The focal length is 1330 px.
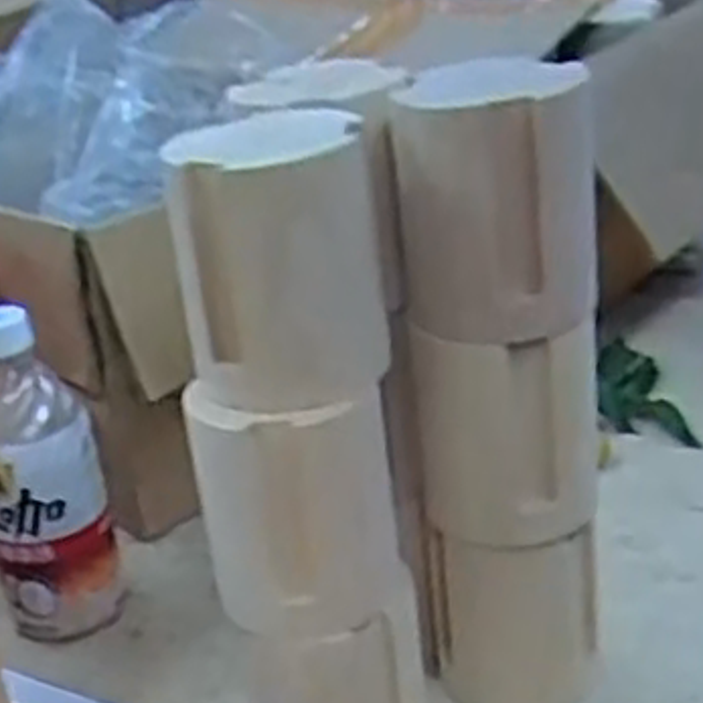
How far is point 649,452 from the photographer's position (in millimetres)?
857

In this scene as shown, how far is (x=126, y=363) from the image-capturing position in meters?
0.77

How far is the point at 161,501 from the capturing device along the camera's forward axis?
819mm

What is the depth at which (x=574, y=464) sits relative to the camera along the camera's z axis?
592 mm

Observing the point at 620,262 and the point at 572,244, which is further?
the point at 620,262

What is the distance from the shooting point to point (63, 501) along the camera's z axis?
2.285 feet

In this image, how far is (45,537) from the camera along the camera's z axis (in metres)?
0.70

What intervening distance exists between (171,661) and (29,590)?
0.09 m

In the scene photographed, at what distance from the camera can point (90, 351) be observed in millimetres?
773

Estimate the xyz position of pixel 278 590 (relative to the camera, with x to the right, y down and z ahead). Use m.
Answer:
(-0.030, 0.099, 0.546)

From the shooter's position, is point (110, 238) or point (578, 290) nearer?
point (578, 290)

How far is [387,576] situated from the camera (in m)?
0.56

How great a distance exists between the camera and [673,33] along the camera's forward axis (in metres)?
1.07

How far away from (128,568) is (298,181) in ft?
1.22

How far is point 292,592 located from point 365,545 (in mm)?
36

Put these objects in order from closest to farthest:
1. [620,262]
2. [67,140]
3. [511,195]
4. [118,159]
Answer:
[511,195] < [118,159] < [67,140] < [620,262]

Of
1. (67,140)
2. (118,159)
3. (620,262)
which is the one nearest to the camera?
(118,159)

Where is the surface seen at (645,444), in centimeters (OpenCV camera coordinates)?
(18.7, 6.0, 86.5)

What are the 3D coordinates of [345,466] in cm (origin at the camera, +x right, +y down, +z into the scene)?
(-0.2, 4.6, 52.7)

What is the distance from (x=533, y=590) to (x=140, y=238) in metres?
0.27

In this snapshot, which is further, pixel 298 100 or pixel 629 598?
pixel 629 598

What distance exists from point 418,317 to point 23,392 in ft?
0.78

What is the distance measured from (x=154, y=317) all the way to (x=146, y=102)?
18.3 centimetres
